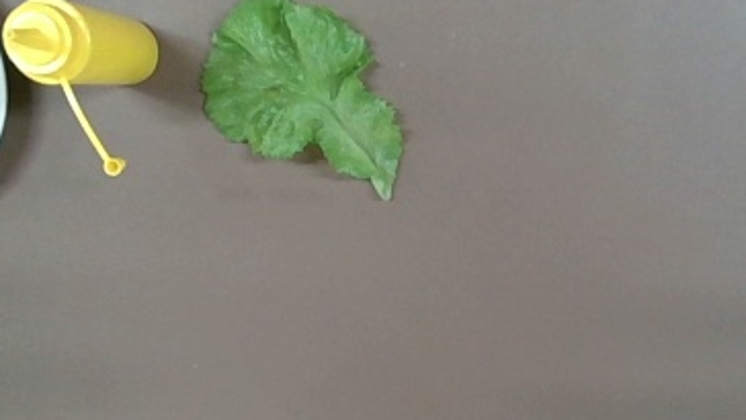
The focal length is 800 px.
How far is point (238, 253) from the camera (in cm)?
60.9
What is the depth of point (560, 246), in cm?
60.3
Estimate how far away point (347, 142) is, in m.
0.57
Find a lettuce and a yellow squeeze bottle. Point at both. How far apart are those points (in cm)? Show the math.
Lettuce: at (287, 62), depth ≈ 56.3 cm
Yellow squeeze bottle: at (64, 44), depth ≈ 43.1 cm
Gap in the image plane ≈ 10.8 cm
Depth gap = 56.3 − 43.1 = 13.2 cm
Distance = √(gap in the image plane² + depth gap²) = √(10.8² + 13.2²) = 17.1 cm
